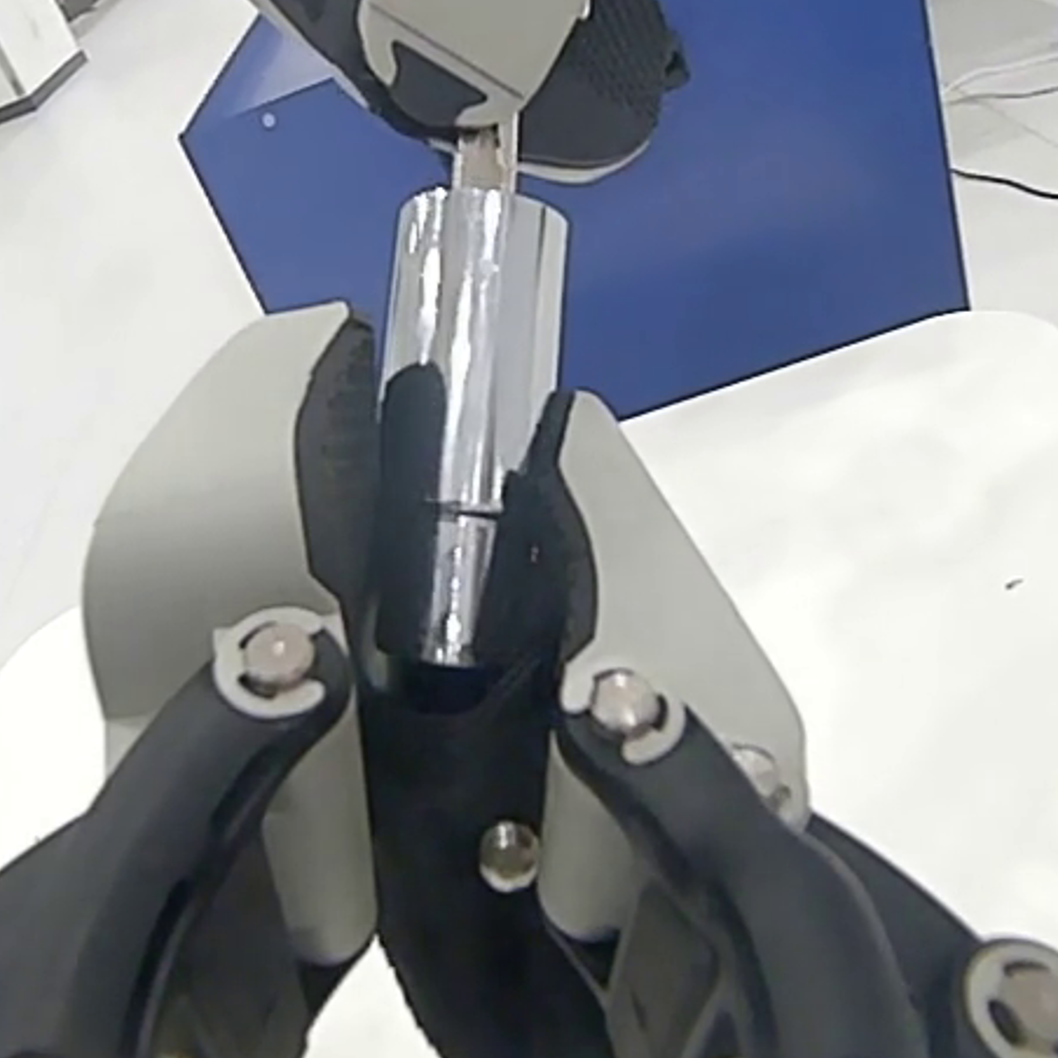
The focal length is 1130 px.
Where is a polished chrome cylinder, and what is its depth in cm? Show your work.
Location: (481, 263)
Edges: (385, 397), (542, 409)
Size in the image = sqrt((542 - 385)^2 + (409 - 397)^2) = 157 px
Actual size ≈ 1.7 cm
Distance from the camera = focal length * actual size / size in the image = 1130 * 1.7 / 157 = 12.2 cm
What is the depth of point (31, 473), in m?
2.305
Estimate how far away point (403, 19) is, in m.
0.115
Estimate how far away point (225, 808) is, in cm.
8.1
